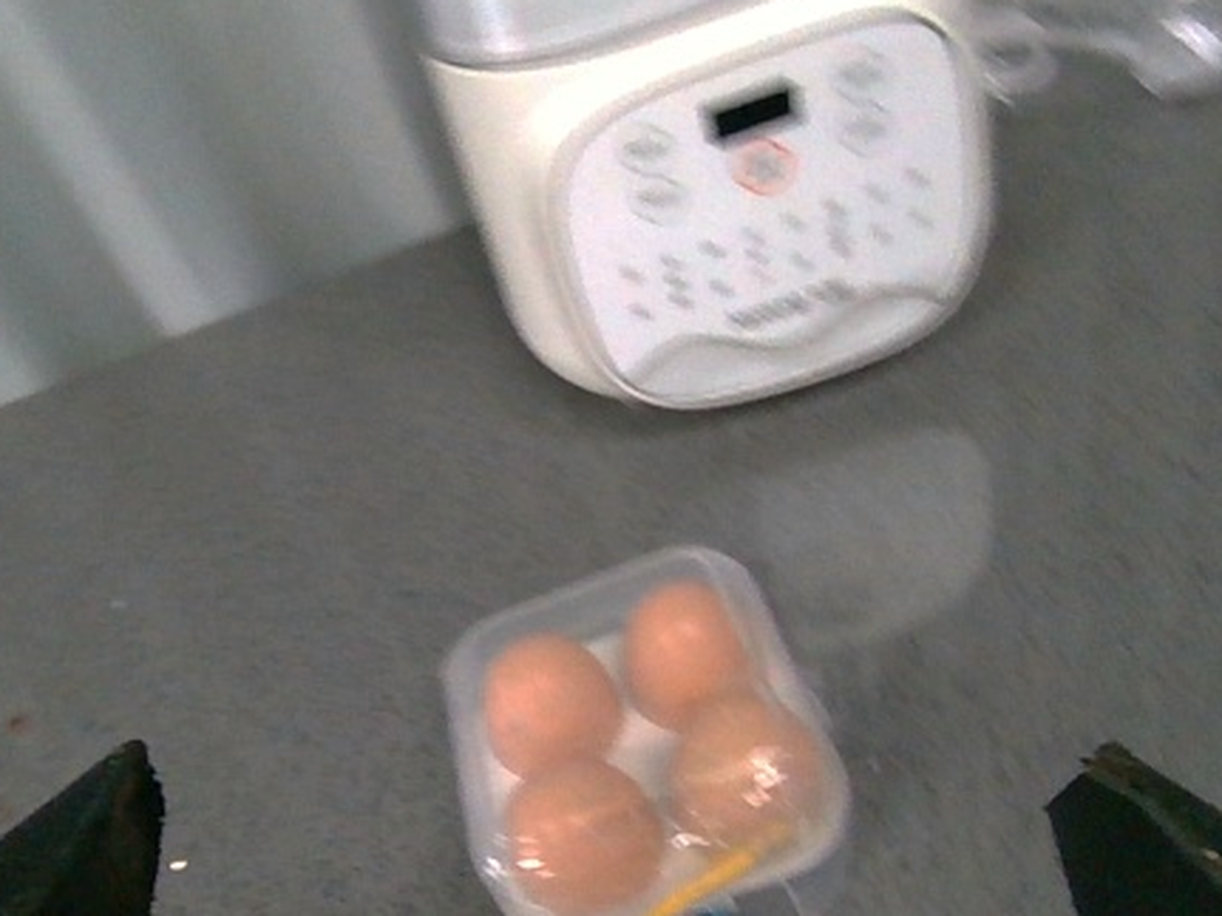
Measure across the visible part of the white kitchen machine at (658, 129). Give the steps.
Real size ≈ 19.1 cm
Edge pixels: (449, 129), (985, 129)
Size in pixels = 985 - 449 = 536 px
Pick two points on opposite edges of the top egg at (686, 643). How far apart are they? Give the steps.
Real size ≈ 3.6 cm
Edge pixels: (628, 686), (729, 612)
Size in pixels = sqrt((729 - 628)^2 + (686 - 612)^2) = 125 px
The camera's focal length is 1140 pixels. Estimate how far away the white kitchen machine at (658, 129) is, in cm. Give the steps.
Distance from the camera = focal length * real size / size in pixels = 1140 * 19.1 / 536 = 40.6 cm
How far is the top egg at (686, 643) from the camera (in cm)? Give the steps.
Distance from the camera = focal length * real size / size in pixels = 1140 * 3.6 / 125 = 32.8 cm
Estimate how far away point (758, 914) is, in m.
0.314
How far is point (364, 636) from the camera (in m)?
0.458
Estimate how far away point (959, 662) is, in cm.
36.3
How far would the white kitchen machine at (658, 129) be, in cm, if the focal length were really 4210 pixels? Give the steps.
Distance from the camera = focal length * real size / size in pixels = 4210 * 19.1 / 536 = 150.0 cm
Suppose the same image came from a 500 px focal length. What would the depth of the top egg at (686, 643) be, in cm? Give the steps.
Distance from the camera = focal length * real size / size in pixels = 500 * 3.6 / 125 = 14.4 cm
